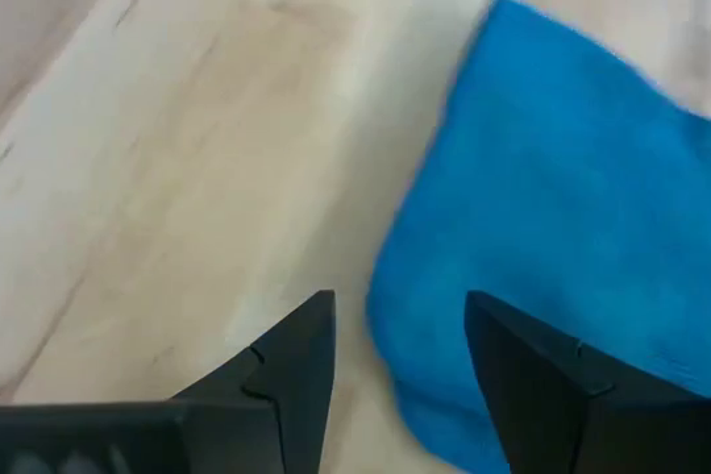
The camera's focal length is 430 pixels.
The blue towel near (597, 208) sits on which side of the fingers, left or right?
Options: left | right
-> right
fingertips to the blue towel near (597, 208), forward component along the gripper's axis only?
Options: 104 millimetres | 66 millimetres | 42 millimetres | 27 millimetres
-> 42 millimetres
